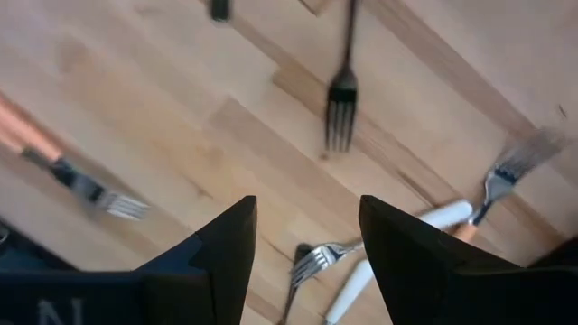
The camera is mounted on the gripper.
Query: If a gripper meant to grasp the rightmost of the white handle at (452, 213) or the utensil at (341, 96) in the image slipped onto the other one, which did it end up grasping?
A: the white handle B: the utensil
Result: B
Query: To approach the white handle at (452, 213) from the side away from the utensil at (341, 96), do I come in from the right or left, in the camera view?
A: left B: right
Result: B
